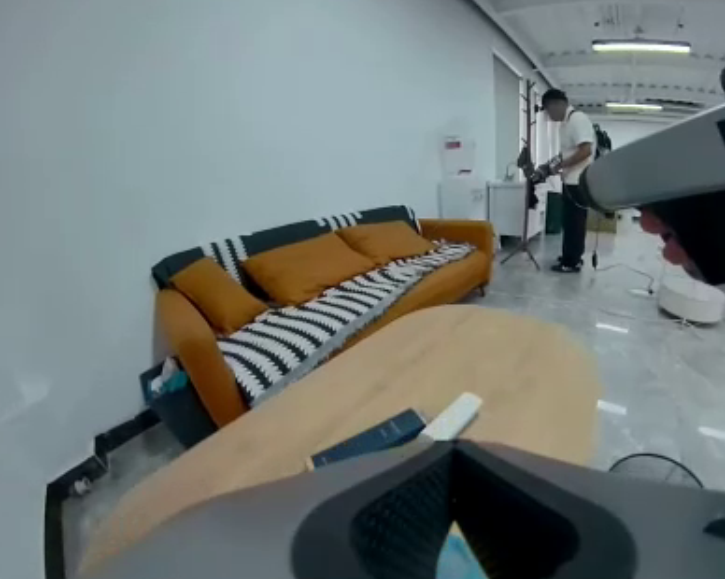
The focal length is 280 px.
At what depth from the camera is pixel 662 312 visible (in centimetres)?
114.8

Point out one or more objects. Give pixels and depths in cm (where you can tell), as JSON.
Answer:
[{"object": "blue trash", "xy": [460, 578]}, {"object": "person", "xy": [570, 185], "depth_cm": 180.1}, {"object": "orange sofa", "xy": [316, 288], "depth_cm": 115.5}]

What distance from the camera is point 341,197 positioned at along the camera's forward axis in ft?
5.418

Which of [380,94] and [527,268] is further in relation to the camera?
[527,268]

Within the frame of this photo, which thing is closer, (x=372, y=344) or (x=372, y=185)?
(x=372, y=344)

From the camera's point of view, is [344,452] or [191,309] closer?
[344,452]

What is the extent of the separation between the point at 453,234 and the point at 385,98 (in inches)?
40.21

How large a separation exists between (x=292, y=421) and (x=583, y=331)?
149.8 cm

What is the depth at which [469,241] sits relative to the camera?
1701mm

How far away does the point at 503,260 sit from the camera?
2.542 m

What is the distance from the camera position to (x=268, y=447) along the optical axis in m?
0.399

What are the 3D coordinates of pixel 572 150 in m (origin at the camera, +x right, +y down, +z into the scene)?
(1.542, -1.138, 1.665)

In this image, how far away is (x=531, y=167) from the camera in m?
2.039

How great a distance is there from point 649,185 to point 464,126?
8.521 ft

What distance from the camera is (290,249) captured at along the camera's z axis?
1.309m

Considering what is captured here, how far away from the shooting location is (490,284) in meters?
2.047

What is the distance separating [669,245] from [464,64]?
119.76 inches

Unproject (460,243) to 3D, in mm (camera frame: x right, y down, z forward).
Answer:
(618, -305, 1733)
